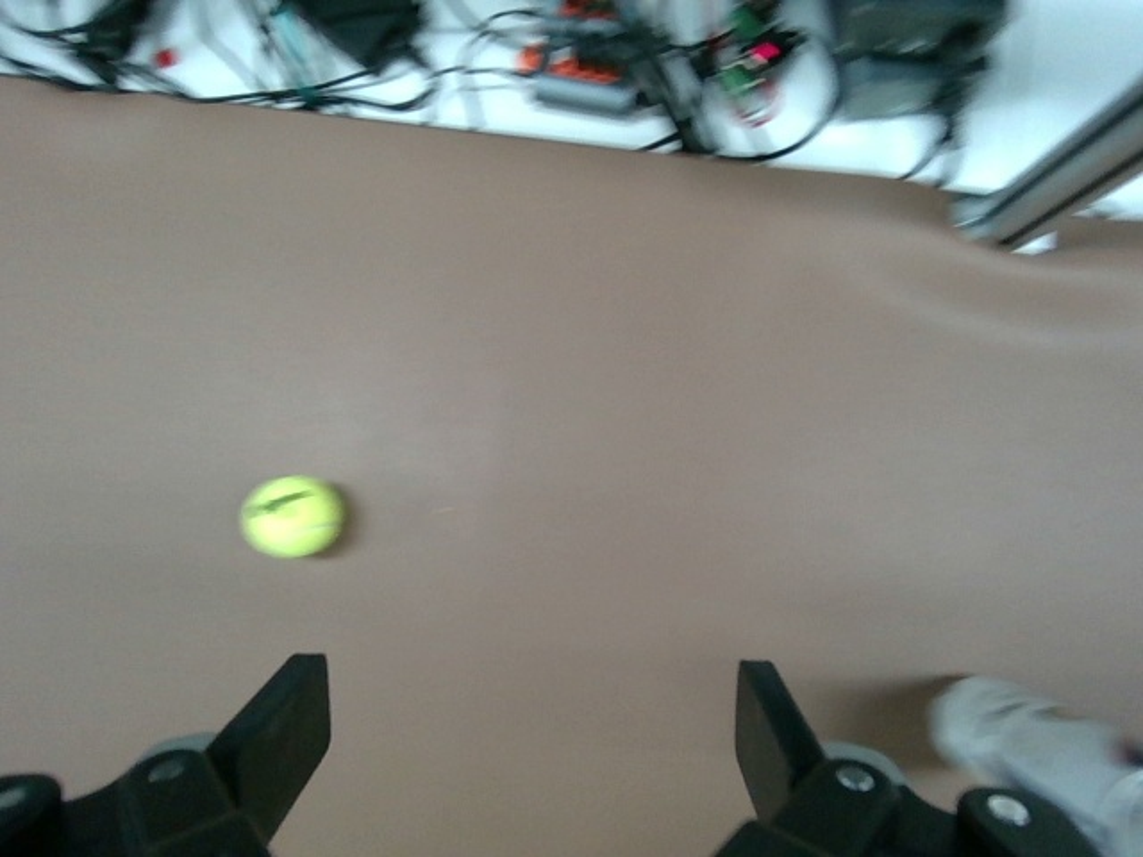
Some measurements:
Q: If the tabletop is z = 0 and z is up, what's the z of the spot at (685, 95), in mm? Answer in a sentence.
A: Its height is 26 millimeters.
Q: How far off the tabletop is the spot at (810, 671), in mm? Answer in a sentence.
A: It's 0 millimeters up.
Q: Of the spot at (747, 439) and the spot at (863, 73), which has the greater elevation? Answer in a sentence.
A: The spot at (863, 73) is higher.
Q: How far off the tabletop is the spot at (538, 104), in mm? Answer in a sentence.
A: Its height is 18 millimeters.
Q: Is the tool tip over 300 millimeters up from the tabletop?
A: Yes.
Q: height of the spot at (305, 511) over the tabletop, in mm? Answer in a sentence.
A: Its height is 52 millimeters.
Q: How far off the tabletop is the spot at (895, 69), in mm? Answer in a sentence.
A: It's 60 millimeters up.
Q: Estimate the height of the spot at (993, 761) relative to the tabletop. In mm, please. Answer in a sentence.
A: It's 92 millimeters up.
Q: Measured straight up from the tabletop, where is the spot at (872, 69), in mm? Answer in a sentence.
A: Its height is 63 millimeters.
